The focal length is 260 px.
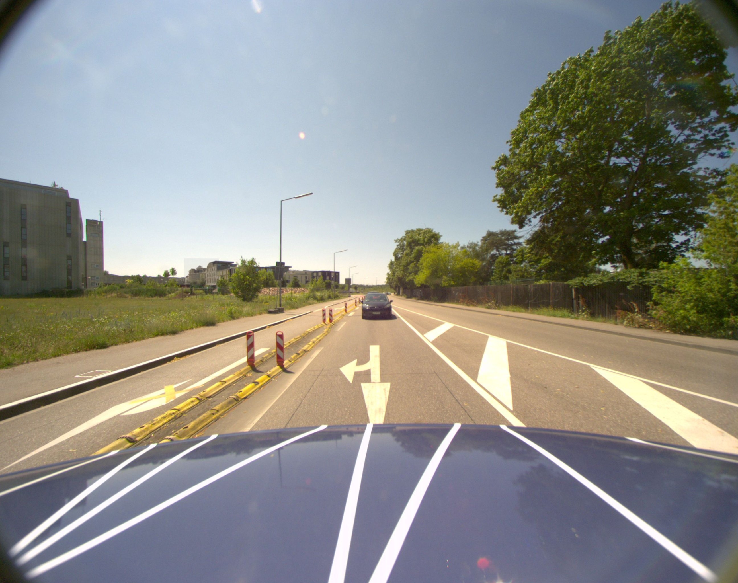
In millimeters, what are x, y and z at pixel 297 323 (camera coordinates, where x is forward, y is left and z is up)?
(13744, 3880, -1561)

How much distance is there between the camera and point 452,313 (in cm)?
2013

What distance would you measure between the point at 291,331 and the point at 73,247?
85.0 meters

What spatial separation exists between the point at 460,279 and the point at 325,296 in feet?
64.5

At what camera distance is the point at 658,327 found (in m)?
9.57

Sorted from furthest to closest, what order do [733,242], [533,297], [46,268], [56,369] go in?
1. [46,268]
2. [533,297]
3. [733,242]
4. [56,369]

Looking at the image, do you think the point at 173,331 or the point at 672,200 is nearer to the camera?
the point at 173,331

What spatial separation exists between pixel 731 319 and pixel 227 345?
16.5 meters

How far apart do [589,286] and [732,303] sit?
5089 millimetres

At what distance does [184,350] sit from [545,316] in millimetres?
18055

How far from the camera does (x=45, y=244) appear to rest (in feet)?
193

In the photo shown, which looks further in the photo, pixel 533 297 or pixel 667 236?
pixel 667 236

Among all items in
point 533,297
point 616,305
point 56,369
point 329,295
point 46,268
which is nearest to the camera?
point 56,369

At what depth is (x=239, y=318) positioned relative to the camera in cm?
1396

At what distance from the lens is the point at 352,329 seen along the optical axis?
11.3 meters

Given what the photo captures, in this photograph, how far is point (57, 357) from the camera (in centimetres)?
591

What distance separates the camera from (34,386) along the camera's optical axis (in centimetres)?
452

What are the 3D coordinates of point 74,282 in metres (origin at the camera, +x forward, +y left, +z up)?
(61.88, 70.71, 2.89)

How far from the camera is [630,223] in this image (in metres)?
19.4

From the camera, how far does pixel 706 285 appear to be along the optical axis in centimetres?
856

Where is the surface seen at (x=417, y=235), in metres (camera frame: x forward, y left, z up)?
(47.06, -8.60, 10.73)

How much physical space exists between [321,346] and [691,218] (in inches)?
1100

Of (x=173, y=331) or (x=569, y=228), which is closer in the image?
(x=173, y=331)
